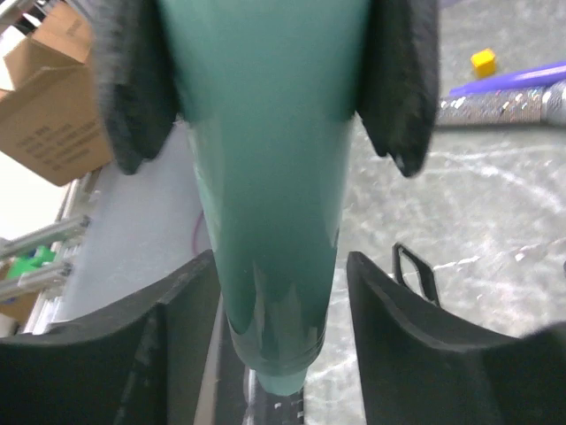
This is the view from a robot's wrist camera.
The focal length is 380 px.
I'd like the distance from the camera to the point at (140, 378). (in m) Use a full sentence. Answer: Seen from the camera, the point at (140, 378) lies at a depth of 0.076 metres.
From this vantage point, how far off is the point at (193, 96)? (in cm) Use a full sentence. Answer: The camera is separated from the point at (193, 96) by 6.5 centimetres.
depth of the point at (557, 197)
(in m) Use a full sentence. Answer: Seen from the camera, the point at (557, 197) lies at a depth of 0.411 metres.
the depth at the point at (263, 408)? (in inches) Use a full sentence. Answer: The distance between the lens and the point at (263, 408) is 17.2 inches.
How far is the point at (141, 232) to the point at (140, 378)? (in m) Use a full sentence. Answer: The point at (141, 232) and the point at (140, 378) sit about 0.707 metres from each other.
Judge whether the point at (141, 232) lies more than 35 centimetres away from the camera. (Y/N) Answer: Y
